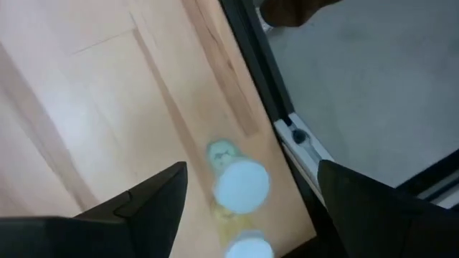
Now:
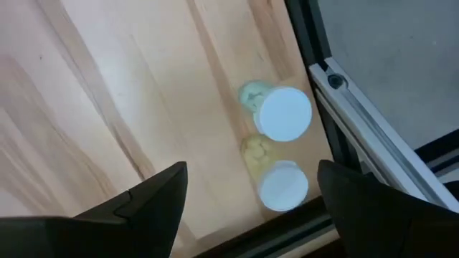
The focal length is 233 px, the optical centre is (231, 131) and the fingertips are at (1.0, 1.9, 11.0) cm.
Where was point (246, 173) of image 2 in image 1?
[215, 231]
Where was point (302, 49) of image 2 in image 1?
[266, 107]
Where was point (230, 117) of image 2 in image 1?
[198, 174]
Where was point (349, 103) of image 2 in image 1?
[313, 160]
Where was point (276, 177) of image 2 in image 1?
[241, 248]
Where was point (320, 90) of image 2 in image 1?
[286, 144]
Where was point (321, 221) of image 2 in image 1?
out of view
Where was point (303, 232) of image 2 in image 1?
out of view
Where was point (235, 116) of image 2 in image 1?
[203, 173]
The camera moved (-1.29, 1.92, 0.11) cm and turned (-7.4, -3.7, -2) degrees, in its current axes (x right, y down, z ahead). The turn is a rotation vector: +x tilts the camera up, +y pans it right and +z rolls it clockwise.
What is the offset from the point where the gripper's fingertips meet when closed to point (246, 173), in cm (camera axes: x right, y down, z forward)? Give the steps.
In image 1: (215, 231)
Lens distortion: small
With the camera's turn undone = (215, 231) rotated by (7.4, 3.7, 2) degrees = (228, 197)
Shift in y = 197 - 173 = 24 px
Pixels from centre = 197 - 131 = 66 px
Depth = (focal length × move down - pixels from centre × move ahead) / shift = (233 × 1.92 - 66 × 0.11) / 24 = (447.36 - 7.26) / 24 = 440.1 / 24 = 18.3 cm
Right of the camera = (x - centre x) × depth / focal length = (246 - 231) × 18.3 / 233 = 1.2 cm
Down from the camera = (y - centre y) × depth / focal length = (173 - 131) × 18.3 / 233 = 3.3 cm
Offset = (right, down, depth) - fingertips = (1.2, 3.3, 18.3) - (1.0, 1.9, 11.0) = (0.2, 1.4, 7.3) cm
Is that point where the fingertips would close? no
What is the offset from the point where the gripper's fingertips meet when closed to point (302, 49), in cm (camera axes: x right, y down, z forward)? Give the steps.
In image 1: (266, 107)
Lens distortion: small
With the camera's turn undone = (266, 107) rotated by (7.4, 3.7, 2) degrees = (284, 77)
Shift in y = 77 - 49 = 28 px
Pixels from centre = 77 - 131 = -54 px
Depth = (focal length × move down - pixels from centre × move ahead) / shift = (233 × 1.92 - (-54) × 0.11) / 28 = (447.36 - (-5.94)) / 28 = 453.3 / 28 = 16.2 cm
Right of the camera = (x - centre x) × depth / focal length = (302 - 231) × 16.2 / 233 = 4.9 cm
Down from the camera = (y - centre y) × depth / focal length = (49 - 131) × 16.2 / 233 = -5.7 cm
Offset = (right, down, depth) - fingertips = (4.9, -5.7, 16.2) - (1.0, 1.9, 11.0) = (3.9, -7.6, 5.2) cm
Is that point where the fingertips would close? no
